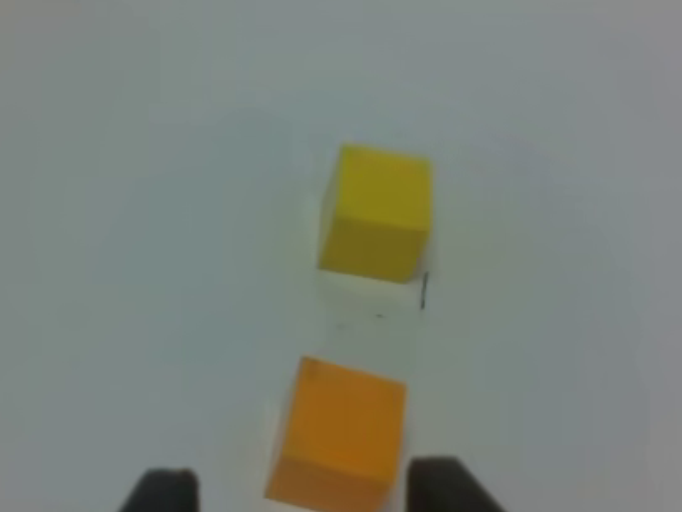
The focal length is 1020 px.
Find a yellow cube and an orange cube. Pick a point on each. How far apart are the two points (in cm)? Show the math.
Yellow cube: pixel (375, 209), depth ≈ 41.8 cm
Orange cube: pixel (338, 437), depth ≈ 35.5 cm
Offset across the image ≈ 8.5 cm
Depth offset = 41.8 - 35.5 = 6.3 cm
Straight-line distance = √(offset across the image² + depth offset²) = √(8.5² + 6.3²) = 10.6 cm
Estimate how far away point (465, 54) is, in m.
0.553
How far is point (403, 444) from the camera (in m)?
0.401
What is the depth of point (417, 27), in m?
0.560
